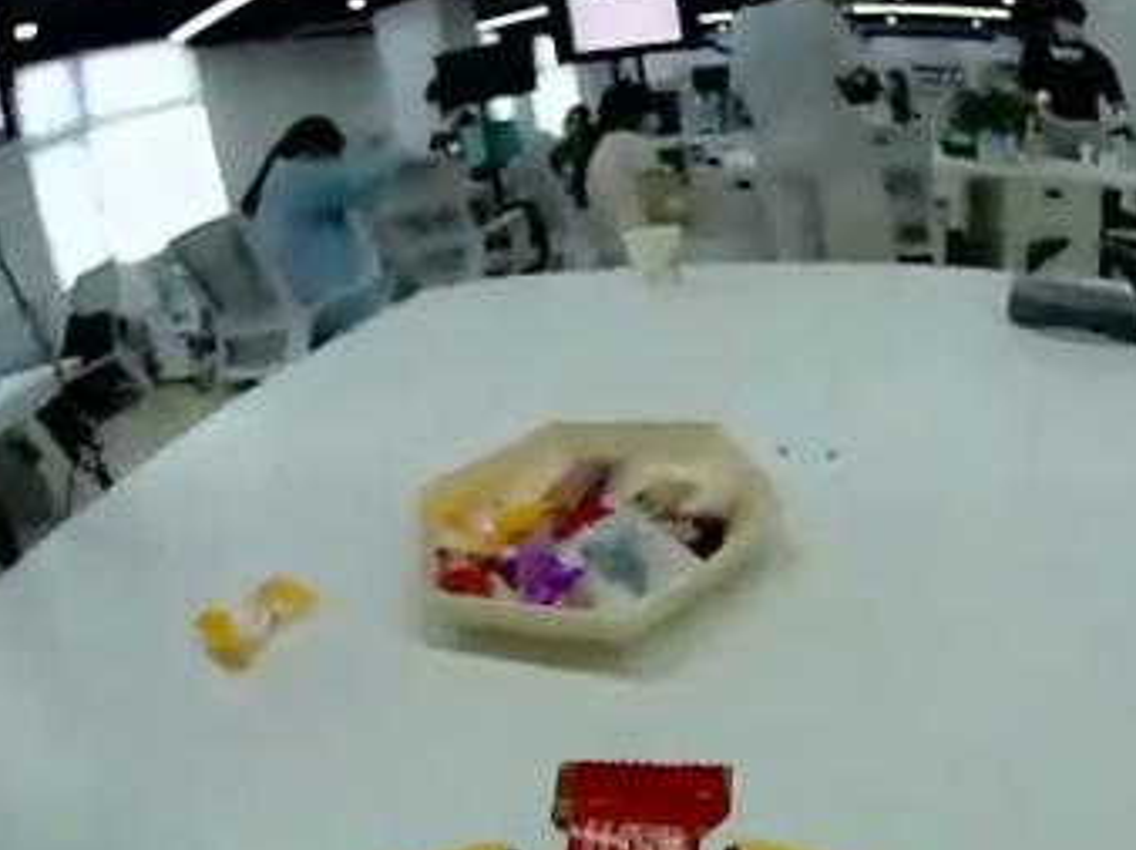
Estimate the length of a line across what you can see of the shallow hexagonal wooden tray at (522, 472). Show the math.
Physical span ≈ 20.0 cm
Opposite edges: (421, 534), (774, 534)
Apparent span = 774 - 421 = 353 px
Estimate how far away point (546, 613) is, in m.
0.323
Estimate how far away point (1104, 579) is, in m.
0.320
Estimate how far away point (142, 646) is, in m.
0.382
